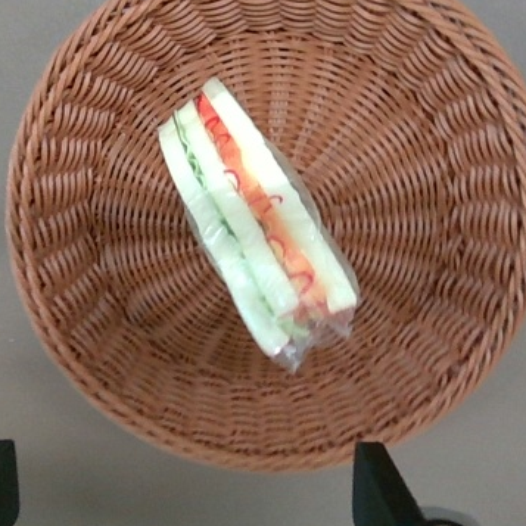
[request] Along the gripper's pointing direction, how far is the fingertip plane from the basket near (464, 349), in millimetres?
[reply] 163 millimetres.
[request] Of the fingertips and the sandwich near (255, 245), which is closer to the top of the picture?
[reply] The sandwich near (255, 245).
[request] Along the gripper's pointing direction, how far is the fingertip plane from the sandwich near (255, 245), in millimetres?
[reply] 103 millimetres.
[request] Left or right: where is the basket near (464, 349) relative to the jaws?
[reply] Right.
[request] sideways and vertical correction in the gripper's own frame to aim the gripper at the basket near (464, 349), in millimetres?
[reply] 147 millimetres right and 23 millimetres down.
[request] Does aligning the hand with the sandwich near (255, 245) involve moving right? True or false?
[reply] True.
